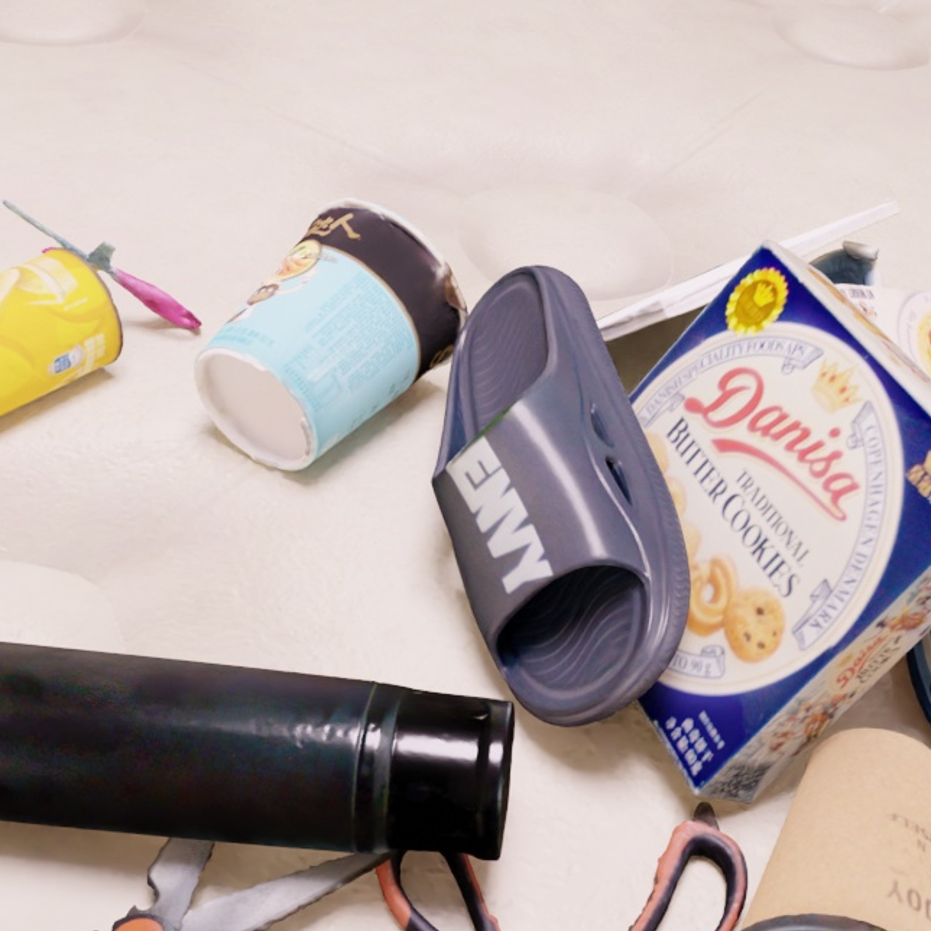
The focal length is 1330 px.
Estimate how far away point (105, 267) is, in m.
0.736
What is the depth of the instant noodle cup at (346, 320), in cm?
70.1
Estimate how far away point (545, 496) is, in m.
0.573
